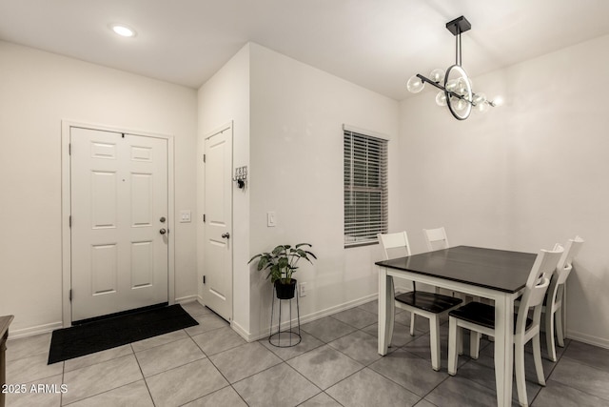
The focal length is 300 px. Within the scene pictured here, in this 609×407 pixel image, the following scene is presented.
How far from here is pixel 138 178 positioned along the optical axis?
339 centimetres

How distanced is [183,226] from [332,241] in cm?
187

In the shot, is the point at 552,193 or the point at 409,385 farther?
the point at 552,193

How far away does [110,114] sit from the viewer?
3225 mm

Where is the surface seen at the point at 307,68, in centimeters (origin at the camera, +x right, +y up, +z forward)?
(4, 145, 318)

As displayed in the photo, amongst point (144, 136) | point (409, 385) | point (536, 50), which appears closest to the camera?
point (409, 385)

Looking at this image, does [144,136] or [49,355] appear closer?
[49,355]

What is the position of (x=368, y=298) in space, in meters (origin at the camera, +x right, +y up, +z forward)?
(0.82, -1.21, 3.78)

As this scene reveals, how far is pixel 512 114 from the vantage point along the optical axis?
10.4 ft

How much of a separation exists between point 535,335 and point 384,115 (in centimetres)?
299

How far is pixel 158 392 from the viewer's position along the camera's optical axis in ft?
6.45

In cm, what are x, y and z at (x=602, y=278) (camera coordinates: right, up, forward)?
(265, -67, 263)

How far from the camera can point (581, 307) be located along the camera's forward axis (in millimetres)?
2721

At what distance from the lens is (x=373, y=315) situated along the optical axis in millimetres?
3322

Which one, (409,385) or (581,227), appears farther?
(581,227)

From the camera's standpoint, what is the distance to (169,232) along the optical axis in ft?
11.8

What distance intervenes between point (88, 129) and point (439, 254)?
12.3 ft

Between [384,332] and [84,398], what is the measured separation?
6.98ft

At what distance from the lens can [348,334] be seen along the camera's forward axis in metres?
2.84

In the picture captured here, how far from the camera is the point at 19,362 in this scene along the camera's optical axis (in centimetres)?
232

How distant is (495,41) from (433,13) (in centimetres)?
83

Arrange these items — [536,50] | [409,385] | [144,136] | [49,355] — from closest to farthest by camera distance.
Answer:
[409,385] < [49,355] < [536,50] < [144,136]

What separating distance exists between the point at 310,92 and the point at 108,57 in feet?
6.85
